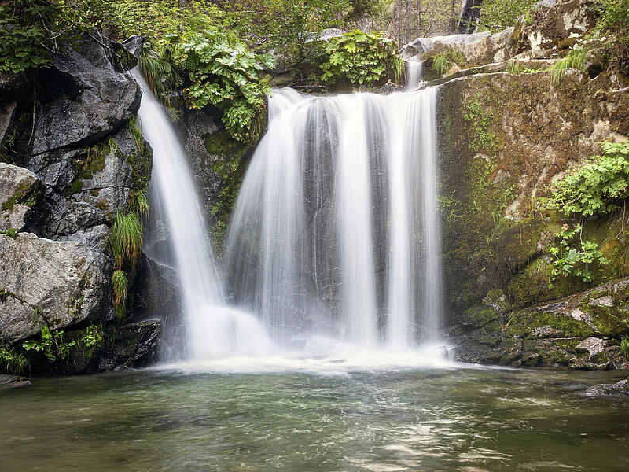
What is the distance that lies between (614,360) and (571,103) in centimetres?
421

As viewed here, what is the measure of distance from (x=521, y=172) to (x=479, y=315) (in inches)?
103

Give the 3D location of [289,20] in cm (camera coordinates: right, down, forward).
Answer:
(-65, -566, 1205)

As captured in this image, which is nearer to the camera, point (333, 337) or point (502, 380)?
point (502, 380)

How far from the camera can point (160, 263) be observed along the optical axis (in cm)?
797

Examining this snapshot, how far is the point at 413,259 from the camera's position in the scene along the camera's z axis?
8383 mm

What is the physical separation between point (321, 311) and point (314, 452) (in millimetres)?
5373

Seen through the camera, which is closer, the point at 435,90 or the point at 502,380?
the point at 502,380

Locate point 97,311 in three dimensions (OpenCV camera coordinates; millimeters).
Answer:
(-2827, 991, 5993)

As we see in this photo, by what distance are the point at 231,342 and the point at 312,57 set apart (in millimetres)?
7915

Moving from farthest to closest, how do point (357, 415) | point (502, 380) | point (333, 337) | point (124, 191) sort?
point (333, 337) → point (124, 191) → point (502, 380) → point (357, 415)

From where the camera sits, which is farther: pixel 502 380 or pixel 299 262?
pixel 299 262

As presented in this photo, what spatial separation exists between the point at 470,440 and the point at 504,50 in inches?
393

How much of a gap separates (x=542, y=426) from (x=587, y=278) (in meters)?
4.06

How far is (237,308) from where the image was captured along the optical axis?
8.64 m

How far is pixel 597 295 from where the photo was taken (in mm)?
6574

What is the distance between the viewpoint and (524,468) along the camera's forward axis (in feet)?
9.31

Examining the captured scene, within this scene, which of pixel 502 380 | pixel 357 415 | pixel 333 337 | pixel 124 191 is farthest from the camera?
pixel 333 337

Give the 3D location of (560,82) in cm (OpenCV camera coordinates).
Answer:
(422, -263, 780)

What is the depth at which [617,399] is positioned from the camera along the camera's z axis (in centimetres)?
456

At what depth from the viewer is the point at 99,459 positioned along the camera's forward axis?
304 cm

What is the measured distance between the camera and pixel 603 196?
23.1 ft

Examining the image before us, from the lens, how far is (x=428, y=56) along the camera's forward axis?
11.9 metres
